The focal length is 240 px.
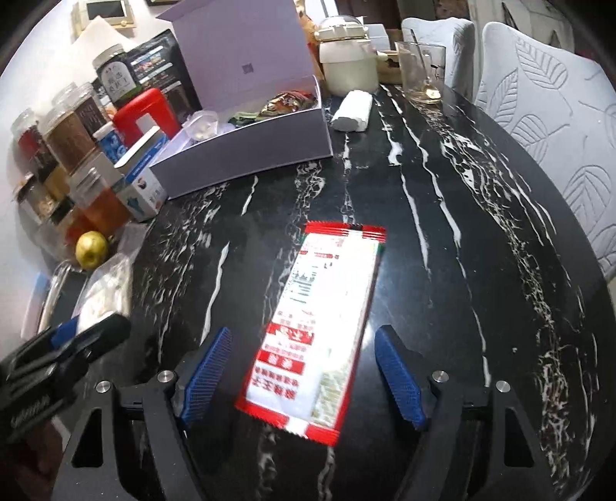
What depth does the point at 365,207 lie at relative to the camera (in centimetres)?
18.2

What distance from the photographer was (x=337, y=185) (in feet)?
0.677

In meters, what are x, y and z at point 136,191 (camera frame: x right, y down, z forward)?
(-0.206, -0.088, 0.232)

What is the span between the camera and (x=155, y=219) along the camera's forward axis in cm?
26.4

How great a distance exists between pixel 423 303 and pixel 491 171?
177 mm

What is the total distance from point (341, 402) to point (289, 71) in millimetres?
457

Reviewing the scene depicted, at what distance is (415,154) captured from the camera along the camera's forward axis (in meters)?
0.211

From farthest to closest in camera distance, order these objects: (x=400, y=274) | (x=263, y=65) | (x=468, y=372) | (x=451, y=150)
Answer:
(x=263, y=65) > (x=451, y=150) > (x=400, y=274) > (x=468, y=372)

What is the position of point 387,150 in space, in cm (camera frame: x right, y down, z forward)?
(9.1, -12.2, 22.4)

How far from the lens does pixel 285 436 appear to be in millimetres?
103

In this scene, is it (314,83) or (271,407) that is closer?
(271,407)

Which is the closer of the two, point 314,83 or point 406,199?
point 406,199

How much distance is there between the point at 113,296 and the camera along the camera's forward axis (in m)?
0.124

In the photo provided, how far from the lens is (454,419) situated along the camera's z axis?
1.77 inches

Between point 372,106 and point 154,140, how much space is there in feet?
1.093

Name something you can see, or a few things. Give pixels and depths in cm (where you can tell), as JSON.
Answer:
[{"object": "white roll", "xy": [352, 112], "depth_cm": 25.7}, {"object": "glass", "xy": [422, 71]}]

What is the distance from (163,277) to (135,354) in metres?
0.077

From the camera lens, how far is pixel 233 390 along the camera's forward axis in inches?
4.91
